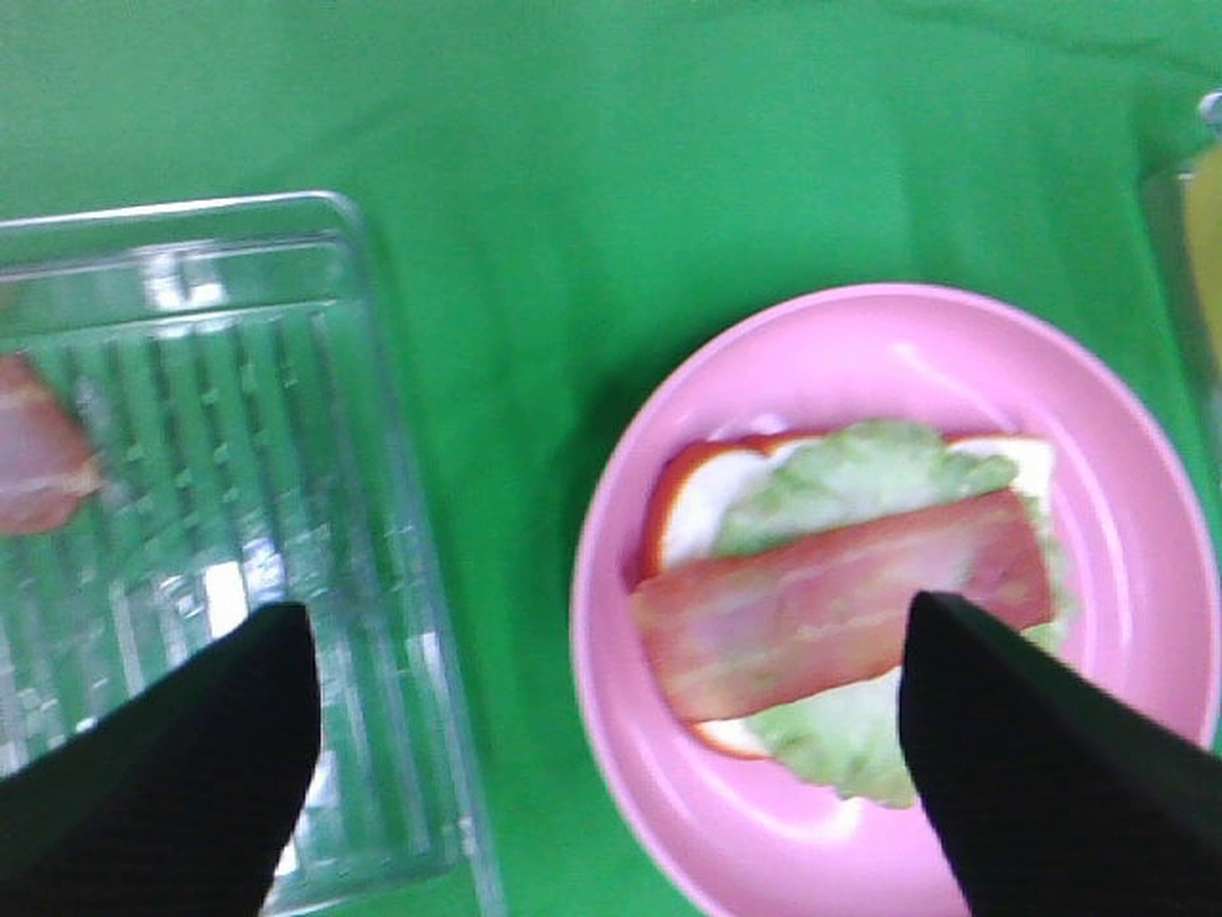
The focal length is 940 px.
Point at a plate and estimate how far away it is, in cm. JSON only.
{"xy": [753, 841], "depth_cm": 28.6}
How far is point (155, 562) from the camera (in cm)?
26.4
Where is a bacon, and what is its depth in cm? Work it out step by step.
Location: (745, 635)
Opposite edges: (647, 660), (1036, 541)
Size in the image = √((1036 − 647)² + (660 − 541)²) = 407 px
True size ≈ 12.2 cm
Depth = focal length × true size / size in the image = 940 × 12.2 / 407 = 28.2 cm
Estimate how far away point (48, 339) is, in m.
0.261
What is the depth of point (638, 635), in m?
0.275
